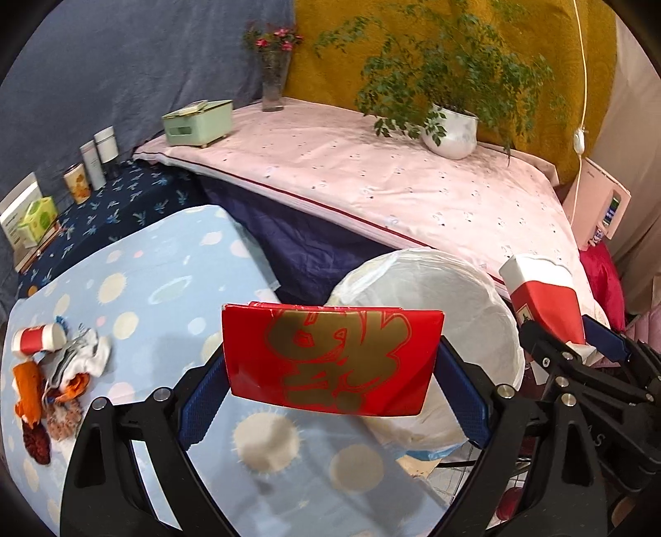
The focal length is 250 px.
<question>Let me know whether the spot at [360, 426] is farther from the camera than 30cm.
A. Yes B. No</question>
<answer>B</answer>
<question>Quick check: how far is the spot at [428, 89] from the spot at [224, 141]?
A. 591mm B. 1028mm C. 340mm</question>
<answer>A</answer>
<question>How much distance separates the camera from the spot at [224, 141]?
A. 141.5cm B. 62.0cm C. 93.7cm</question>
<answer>B</answer>
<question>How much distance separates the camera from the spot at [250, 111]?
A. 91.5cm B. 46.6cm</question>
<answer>A</answer>
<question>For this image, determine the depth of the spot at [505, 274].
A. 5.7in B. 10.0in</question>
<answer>A</answer>
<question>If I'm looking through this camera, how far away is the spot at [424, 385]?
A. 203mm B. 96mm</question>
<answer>B</answer>
